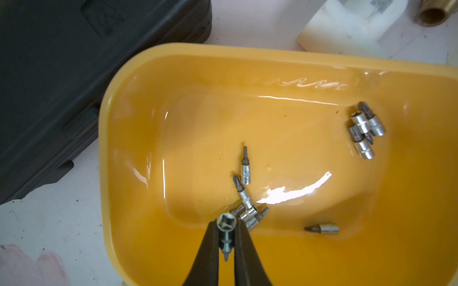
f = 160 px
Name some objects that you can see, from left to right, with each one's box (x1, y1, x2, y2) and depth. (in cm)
1. yellow plastic bin: [99, 44, 458, 286], 16.0 cm
2. white plastic part: [297, 0, 408, 58], 11.3 cm

